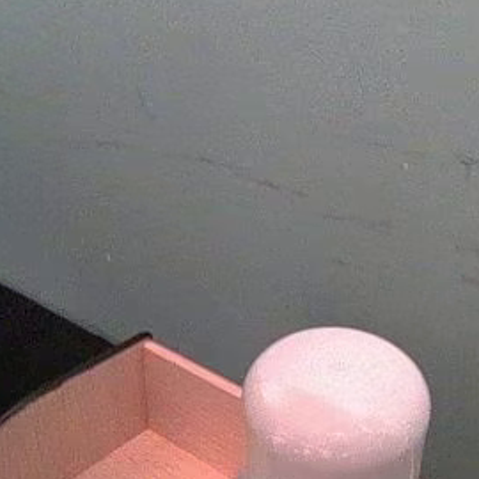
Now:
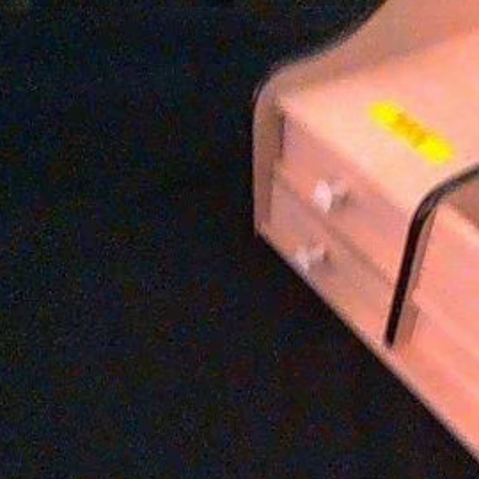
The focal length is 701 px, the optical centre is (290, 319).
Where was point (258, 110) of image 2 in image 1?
out of view
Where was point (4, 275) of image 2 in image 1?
out of view
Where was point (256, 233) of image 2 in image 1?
out of view
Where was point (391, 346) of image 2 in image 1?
out of view
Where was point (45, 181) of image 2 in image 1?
out of view
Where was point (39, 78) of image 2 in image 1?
out of view
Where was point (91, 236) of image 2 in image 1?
out of view
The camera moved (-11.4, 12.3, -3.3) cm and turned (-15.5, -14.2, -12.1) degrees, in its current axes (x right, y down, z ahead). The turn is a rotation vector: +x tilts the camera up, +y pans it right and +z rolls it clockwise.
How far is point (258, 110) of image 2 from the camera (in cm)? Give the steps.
In image 1: out of view, so can't triangulate
Depth by eye ≈ 33.4 cm
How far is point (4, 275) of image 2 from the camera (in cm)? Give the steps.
In image 1: out of view, so can't triangulate
Depth by eye ≈ 35.9 cm
